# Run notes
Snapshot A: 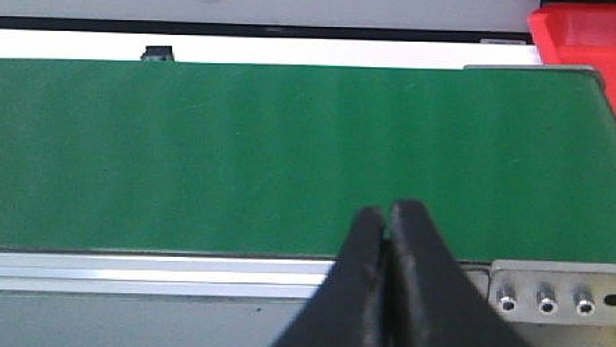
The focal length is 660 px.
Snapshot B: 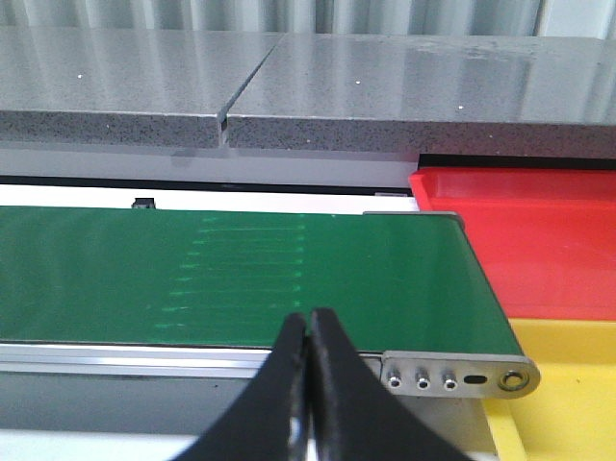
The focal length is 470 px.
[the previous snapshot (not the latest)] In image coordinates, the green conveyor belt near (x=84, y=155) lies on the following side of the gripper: left.
